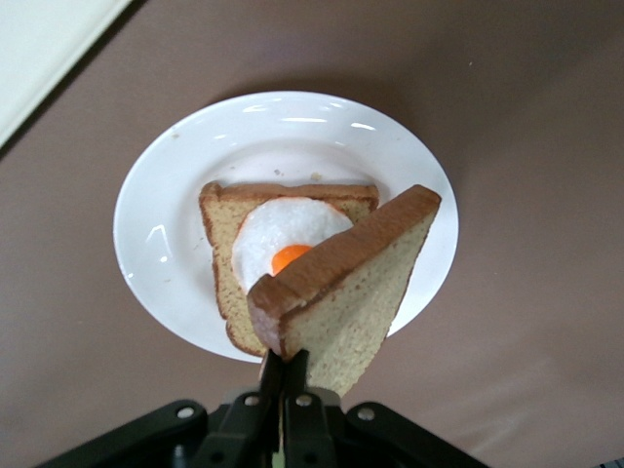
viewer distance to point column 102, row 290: 30.4 cm
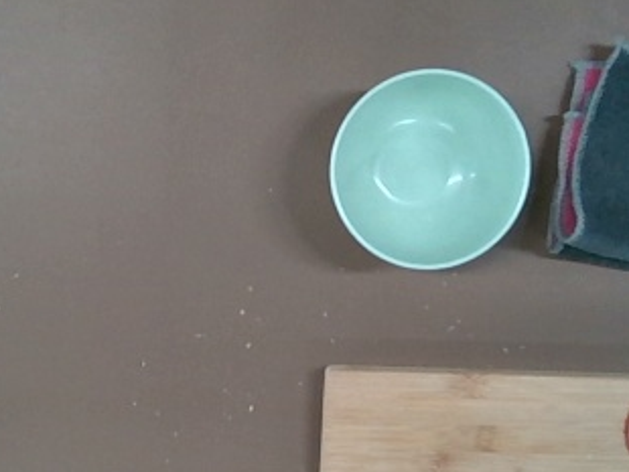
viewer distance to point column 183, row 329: 53.5 cm
